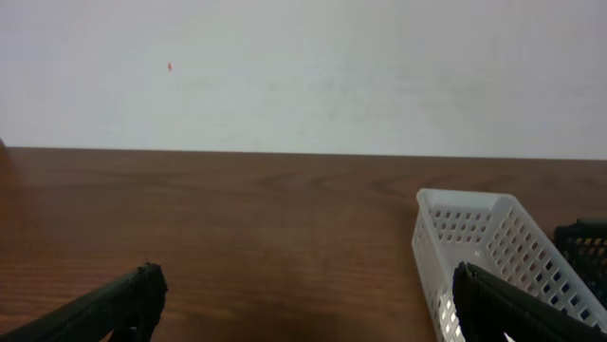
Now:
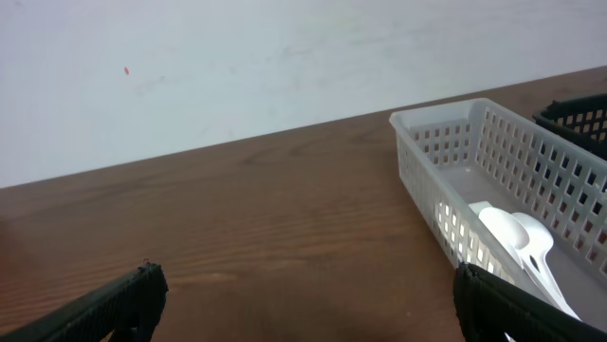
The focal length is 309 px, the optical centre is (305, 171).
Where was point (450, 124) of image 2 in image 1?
[473, 211]
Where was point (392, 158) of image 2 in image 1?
[407, 217]
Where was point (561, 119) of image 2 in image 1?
[579, 239]
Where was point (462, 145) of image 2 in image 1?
[478, 230]
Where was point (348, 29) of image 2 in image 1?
[395, 75]
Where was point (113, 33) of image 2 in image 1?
[164, 29]
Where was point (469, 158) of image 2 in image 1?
[481, 242]
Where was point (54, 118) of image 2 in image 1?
[89, 95]
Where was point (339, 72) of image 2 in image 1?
[375, 112]
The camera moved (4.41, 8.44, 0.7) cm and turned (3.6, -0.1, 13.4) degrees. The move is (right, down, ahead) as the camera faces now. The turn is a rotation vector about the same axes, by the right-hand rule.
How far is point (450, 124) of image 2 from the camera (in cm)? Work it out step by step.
Match in image 1: (473, 211)
Lens distortion: small
With the camera's turn undone = (473, 211) rotated by (-3.6, 0.1, -13.4) degrees = (482, 190)
Disparity in y = 190 - 124 = 66 px
Pixels from centre = 190 - 171 = 19 px
Depth = (focal length × move down - pixels from centre × move ahead) / disparity = (309 × 8.44 - 19 × 0.7) / 66 = (2607.96 - 13.3) / 66 = 2594.66 / 66 = 39.3 cm
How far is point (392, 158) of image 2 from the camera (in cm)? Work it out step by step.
Match in image 1: (407, 217)
Lens distortion: small
With the camera's turn undone = (407, 217) rotated by (-3.6, 0.1, -13.4) degrees = (419, 212)
Disparity in y = 212 - 158 = 54 px
Pixels from centre = 212 - 171 = 41 px
Depth = (focal length × move down - pixels from centre × move ahead) / disparity = (309 × 8.44 - 41 × 0.7) / 54 = (2607.96 - 28.7) / 54 = 2579.26 / 54 = 47.8 cm
